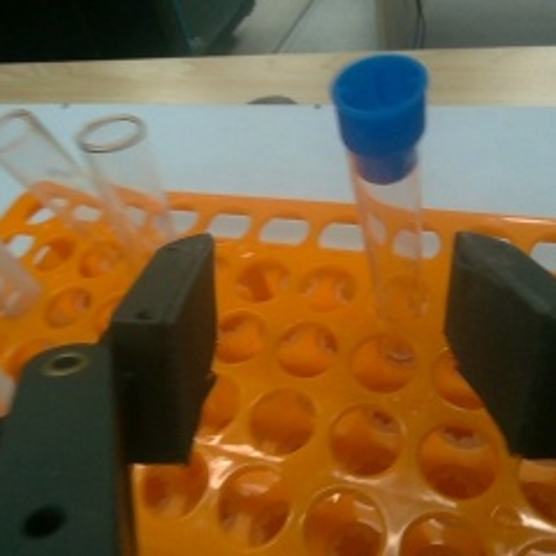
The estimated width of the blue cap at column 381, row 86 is 1.4 cm.
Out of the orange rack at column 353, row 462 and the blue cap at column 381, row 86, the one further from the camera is the orange rack.
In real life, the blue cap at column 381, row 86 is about 2.2 cm long.
